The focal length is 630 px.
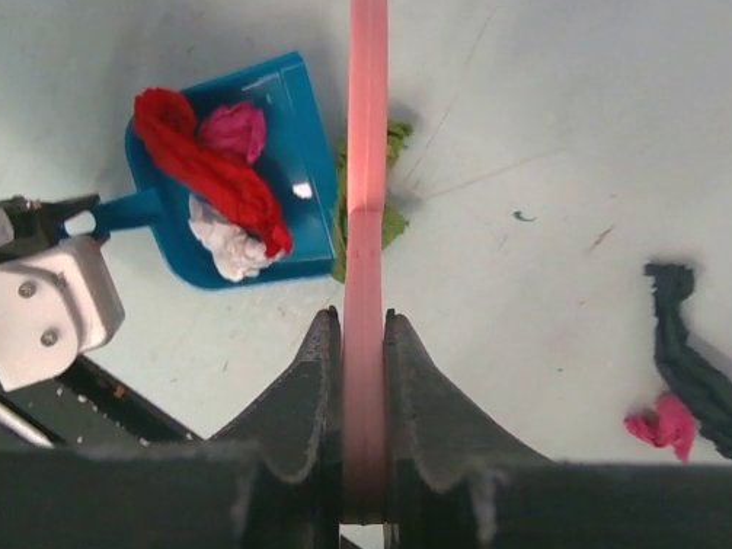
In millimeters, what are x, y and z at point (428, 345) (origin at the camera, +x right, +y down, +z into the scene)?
(39, 44, 394)

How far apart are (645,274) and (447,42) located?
0.172m

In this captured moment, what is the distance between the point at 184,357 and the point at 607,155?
296 mm

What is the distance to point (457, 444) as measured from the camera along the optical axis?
0.078m

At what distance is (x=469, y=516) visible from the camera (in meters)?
0.035

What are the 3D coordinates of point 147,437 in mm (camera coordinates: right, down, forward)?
(-155, 115, 451)

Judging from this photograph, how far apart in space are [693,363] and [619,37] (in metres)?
0.187

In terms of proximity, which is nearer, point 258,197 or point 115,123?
point 258,197

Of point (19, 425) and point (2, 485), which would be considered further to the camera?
point (19, 425)

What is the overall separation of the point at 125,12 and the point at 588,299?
0.324m

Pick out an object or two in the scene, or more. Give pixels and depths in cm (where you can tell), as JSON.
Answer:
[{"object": "blue dustpan", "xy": [299, 134], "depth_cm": 35.7}, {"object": "dark strip", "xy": [697, 367], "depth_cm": 35.7}, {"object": "green scrap", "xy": [389, 214]}]

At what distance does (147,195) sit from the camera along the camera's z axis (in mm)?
369

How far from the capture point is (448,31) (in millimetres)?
341

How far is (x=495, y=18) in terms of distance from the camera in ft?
1.100

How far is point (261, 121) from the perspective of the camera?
35.1 centimetres

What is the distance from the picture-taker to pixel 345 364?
108 millimetres

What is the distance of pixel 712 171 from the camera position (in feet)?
1.109

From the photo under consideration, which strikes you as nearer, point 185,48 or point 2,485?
point 2,485
